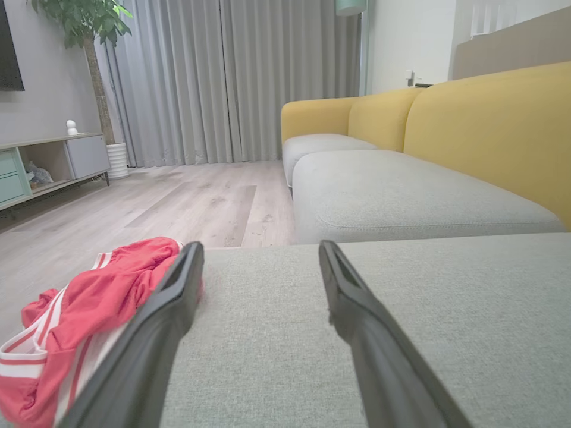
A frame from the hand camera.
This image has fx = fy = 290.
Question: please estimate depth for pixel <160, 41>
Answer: Close to 3.31 m.

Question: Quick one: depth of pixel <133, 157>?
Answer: Roughly 3.66 m from the viewpoint.

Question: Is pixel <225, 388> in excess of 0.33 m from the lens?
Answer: No.

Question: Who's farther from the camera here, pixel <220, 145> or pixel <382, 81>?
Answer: The more distant is pixel <220, 145>.

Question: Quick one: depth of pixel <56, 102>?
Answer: 2.47 m from the camera.

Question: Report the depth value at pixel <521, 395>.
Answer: Depth: 0.20 m.

